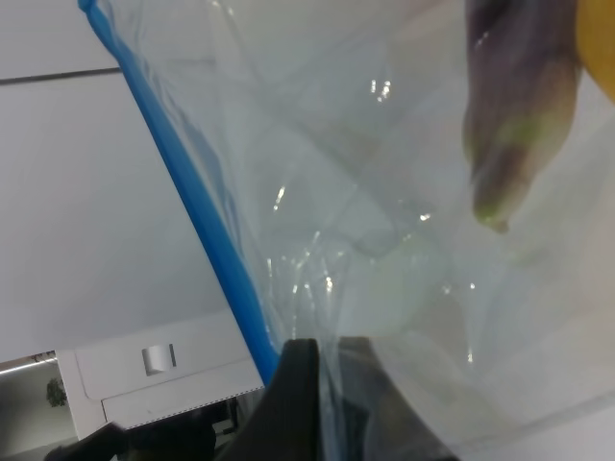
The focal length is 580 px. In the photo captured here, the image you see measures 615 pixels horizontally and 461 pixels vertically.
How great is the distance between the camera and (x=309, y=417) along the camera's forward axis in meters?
0.087

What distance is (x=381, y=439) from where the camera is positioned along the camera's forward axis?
0.082 m

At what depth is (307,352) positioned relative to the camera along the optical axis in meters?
0.107

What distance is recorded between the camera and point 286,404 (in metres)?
0.090

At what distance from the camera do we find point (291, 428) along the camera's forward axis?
0.274 ft

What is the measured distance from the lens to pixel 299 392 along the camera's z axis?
93mm
